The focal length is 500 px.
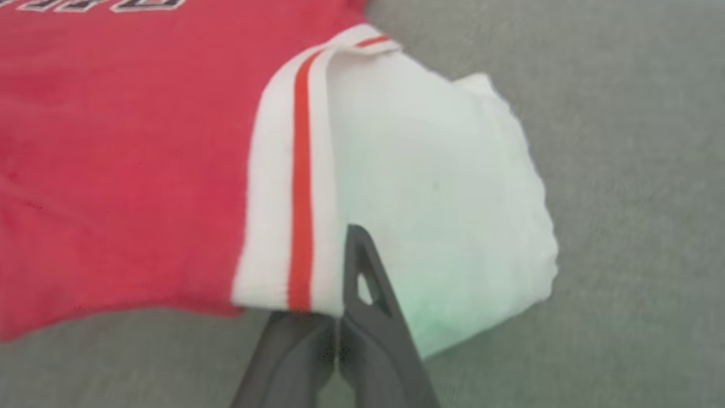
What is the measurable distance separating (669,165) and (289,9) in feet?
0.558

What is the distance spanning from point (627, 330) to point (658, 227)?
1.74 inches

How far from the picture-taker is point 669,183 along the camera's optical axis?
204 millimetres

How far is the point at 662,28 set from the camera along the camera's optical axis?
0.816 ft

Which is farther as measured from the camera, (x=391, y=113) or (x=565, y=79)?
(x=565, y=79)

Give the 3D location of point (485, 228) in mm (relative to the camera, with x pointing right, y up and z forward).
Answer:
(32, -6, 135)

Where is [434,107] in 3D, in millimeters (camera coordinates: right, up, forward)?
(20, 27, 138)

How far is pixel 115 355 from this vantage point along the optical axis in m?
0.163

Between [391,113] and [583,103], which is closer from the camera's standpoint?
[391,113]

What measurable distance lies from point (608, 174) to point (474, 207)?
9.8 cm

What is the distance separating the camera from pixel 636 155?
0.687 feet

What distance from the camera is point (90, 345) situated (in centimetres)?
16.4

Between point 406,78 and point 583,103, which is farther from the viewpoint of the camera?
point 583,103

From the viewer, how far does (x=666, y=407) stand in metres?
0.168

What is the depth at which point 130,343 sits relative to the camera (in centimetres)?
16.5

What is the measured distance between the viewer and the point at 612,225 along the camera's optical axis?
0.193m

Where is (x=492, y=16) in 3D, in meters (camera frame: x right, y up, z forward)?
(0.065, 0.094, 0.244)

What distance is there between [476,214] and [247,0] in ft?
0.465

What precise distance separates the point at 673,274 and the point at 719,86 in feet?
0.349

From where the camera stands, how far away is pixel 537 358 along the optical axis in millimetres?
170
